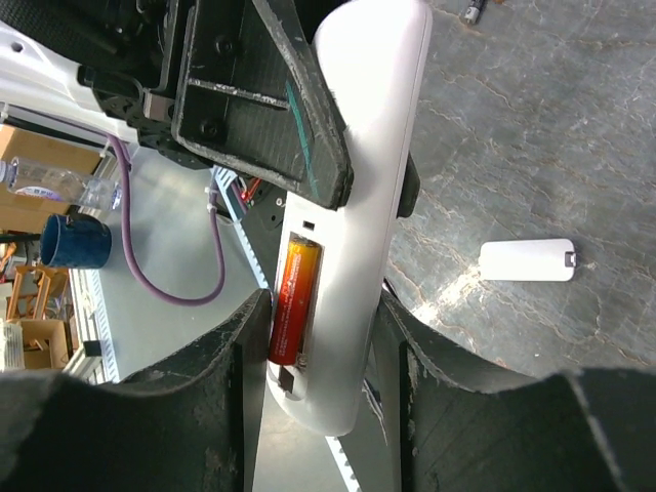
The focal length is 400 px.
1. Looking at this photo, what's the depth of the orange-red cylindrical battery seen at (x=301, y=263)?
~0.129m
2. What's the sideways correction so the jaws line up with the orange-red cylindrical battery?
Left 0.006m
